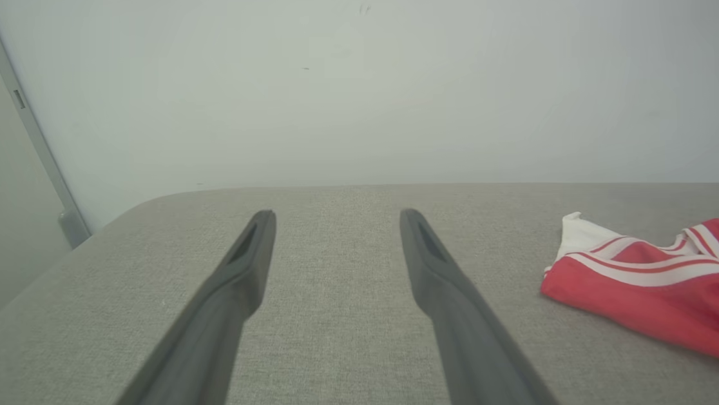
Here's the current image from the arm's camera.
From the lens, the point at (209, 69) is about 575 mm away.
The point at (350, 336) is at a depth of 244 mm.
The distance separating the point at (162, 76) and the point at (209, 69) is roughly 100 mm.
